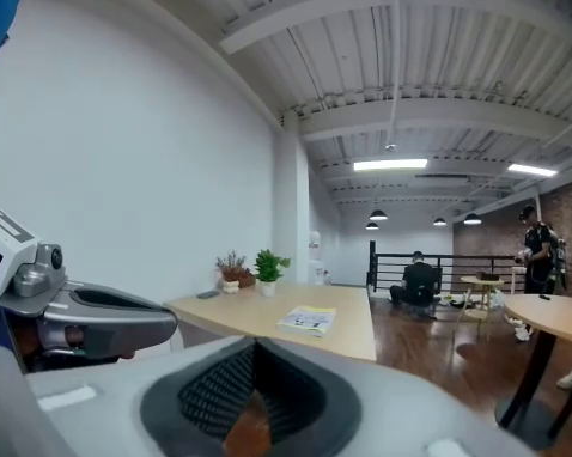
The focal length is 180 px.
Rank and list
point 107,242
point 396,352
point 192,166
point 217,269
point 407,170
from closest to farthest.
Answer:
point 107,242, point 192,166, point 217,269, point 396,352, point 407,170

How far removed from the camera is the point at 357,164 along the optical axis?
9.398 feet

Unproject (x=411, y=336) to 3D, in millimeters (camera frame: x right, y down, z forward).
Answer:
(1653, 1320, 1886)

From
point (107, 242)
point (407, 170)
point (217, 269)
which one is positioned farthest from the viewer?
point (407, 170)

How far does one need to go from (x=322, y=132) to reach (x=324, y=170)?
6.373 ft

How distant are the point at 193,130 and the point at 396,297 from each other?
12.694 ft

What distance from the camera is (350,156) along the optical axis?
12.331 ft

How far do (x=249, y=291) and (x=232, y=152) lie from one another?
1.16 meters

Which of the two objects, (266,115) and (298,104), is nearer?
(266,115)

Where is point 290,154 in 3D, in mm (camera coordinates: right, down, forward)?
(68, -954, 2299)

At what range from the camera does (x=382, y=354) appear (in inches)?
60.83

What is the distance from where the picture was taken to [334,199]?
572.4cm

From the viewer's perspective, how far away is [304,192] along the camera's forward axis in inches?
98.34

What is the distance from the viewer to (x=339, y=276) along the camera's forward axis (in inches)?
231.97

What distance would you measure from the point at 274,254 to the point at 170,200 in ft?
4.78

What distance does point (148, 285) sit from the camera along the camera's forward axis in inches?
29.49

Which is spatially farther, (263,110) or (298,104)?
(298,104)

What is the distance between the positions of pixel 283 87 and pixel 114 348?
2.67 metres

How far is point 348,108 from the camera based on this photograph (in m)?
2.26

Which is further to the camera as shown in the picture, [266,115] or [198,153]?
[266,115]

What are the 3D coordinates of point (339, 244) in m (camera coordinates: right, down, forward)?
(1.797, 0.524, 6.049)

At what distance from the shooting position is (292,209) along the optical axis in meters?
2.22

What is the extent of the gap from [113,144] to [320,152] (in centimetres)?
359.6
